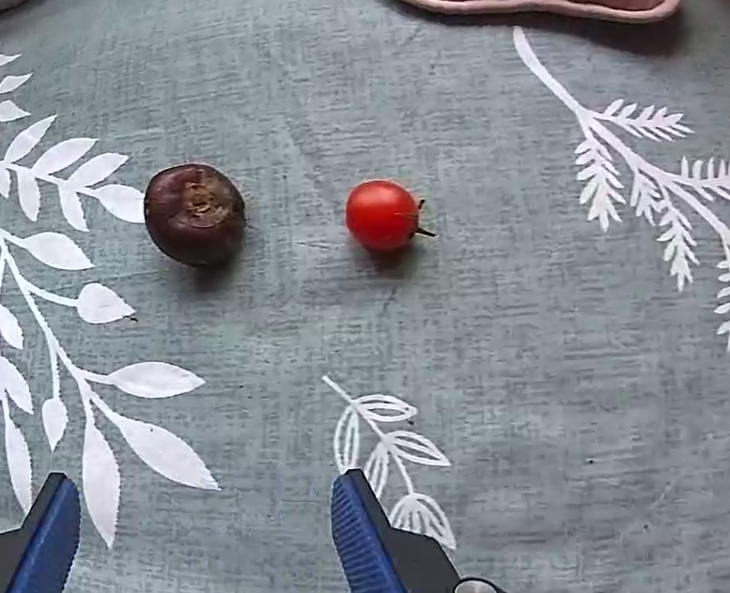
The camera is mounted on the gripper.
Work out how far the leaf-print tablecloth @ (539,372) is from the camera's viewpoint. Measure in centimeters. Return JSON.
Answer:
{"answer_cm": 21.0}
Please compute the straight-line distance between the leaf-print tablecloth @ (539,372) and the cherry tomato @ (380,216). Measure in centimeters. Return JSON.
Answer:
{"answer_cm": 8.3}
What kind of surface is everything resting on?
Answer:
Everything is on a grey-green cloth printed with white leafy branches.
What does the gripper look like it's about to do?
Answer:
pick up a small item
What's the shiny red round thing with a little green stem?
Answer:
a cherry tomato
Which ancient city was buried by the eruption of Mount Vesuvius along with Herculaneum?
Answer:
Pompeii was buried along with Herculaneum in AD 79.
